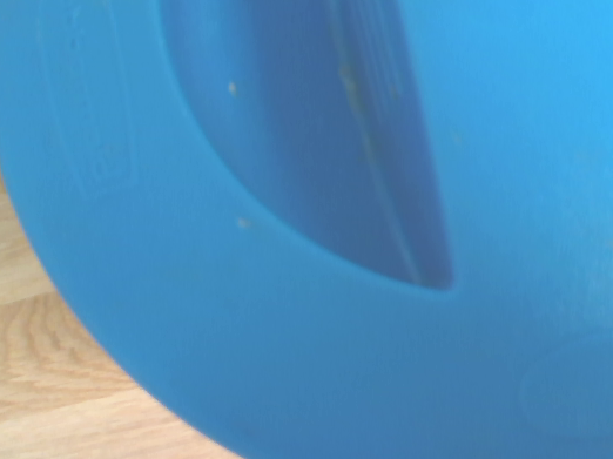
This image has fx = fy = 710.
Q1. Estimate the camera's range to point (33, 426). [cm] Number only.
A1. 31.0

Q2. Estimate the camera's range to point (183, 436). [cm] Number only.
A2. 31.2

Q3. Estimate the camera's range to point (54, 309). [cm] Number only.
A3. 32.1

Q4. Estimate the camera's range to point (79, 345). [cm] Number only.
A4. 31.8

